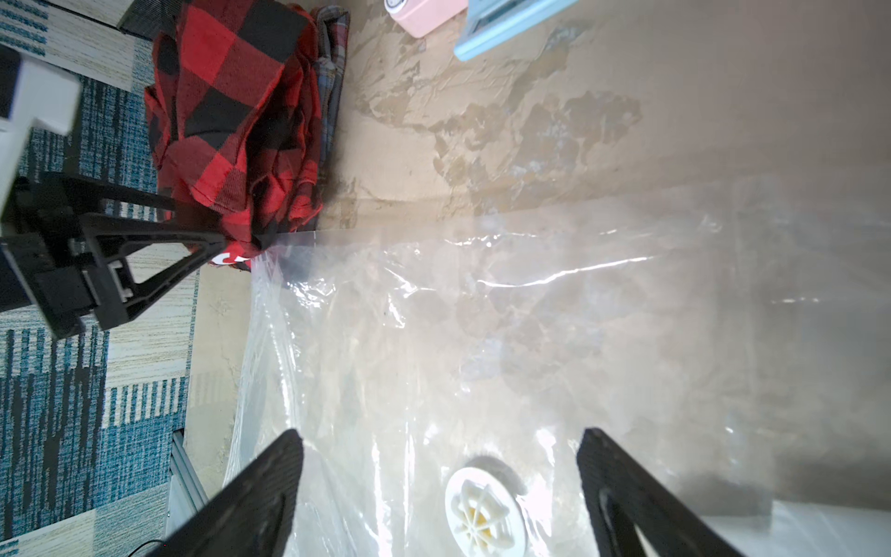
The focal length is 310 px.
Q1. Tell me whether the vacuum bag at (482,338) is left or right of the end effector. Reply in plain English.
A1. Right, judging by the image.

Q2. how much further forward from the jaw tips to the vacuum bag at (482,338)
In inches, please. Reply in plain English.
A2. Roughly 4.0 in ahead of the tips.

